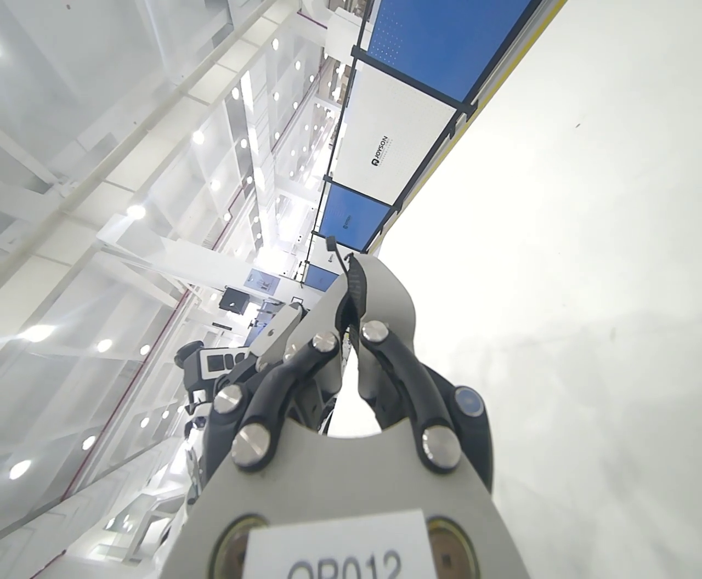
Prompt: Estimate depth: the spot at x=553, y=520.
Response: Roughly 0.12 metres.

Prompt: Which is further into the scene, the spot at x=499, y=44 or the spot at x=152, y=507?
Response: The spot at x=152, y=507.

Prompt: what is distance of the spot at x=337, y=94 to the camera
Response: Roughly 7.96 metres.

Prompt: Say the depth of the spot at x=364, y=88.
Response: Roughly 2.13 metres.

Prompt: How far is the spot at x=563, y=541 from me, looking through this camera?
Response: Roughly 0.12 metres.

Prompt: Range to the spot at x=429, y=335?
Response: Roughly 0.31 metres.

